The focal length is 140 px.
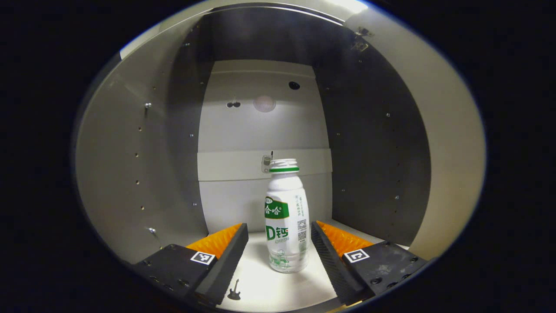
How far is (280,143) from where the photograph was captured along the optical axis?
1.171 feet

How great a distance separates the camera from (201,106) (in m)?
0.31

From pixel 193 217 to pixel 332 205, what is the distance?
14.46 inches

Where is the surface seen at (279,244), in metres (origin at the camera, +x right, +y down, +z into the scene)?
(0.003, 0.127, 0.149)

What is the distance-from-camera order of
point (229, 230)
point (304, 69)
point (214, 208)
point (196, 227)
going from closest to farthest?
point (229, 230)
point (196, 227)
point (214, 208)
point (304, 69)

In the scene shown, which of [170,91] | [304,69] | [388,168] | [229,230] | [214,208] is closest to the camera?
[229,230]

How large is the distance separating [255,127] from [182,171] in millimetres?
215

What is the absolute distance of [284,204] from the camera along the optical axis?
15.1 cm

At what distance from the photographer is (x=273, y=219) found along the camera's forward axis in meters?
0.15

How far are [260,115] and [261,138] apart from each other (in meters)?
0.07

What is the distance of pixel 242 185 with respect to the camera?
32.2 cm

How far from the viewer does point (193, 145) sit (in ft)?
0.91

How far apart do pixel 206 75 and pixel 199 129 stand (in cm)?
19.4

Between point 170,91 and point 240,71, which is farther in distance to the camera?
point 240,71

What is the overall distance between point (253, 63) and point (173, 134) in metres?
0.38

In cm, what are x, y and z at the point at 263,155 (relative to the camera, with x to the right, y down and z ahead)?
(-3.2, -0.9, 34.0)

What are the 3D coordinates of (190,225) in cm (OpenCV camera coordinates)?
(-16.7, 14.8, 20.2)

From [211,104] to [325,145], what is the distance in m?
0.35

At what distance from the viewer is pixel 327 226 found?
121 millimetres

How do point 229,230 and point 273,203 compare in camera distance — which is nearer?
point 229,230

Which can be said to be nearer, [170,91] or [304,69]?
[170,91]

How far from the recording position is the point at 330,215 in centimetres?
36.6

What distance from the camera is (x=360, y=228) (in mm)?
237
